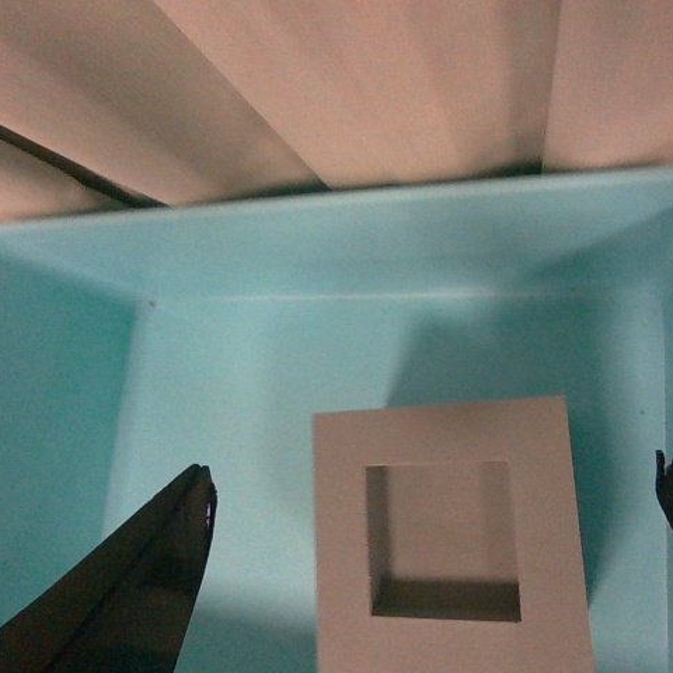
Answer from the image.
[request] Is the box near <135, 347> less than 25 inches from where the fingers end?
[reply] yes
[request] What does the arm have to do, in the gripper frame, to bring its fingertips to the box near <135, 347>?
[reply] left: 6.0 inches; down: 4.1 inches; forward: 8.6 inches
